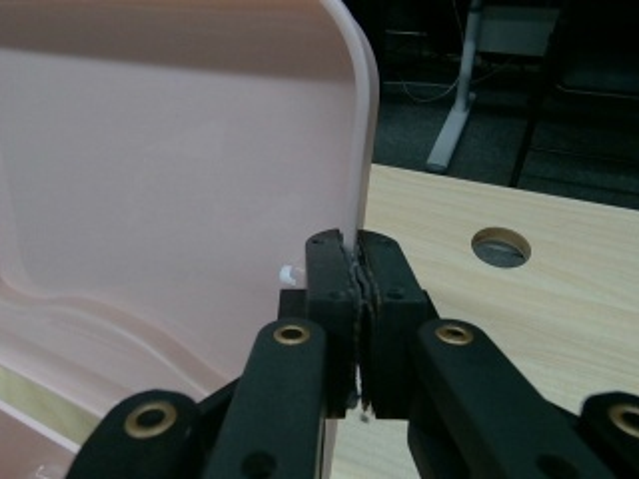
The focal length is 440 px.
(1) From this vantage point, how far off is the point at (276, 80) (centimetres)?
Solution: 13.4 centimetres
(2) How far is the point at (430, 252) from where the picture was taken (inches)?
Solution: 15.4 inches
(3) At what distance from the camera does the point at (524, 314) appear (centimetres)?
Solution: 34.0 centimetres
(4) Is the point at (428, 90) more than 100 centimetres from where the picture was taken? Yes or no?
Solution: yes
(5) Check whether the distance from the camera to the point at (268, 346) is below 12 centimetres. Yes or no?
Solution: yes
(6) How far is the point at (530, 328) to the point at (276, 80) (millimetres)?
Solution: 286 millimetres
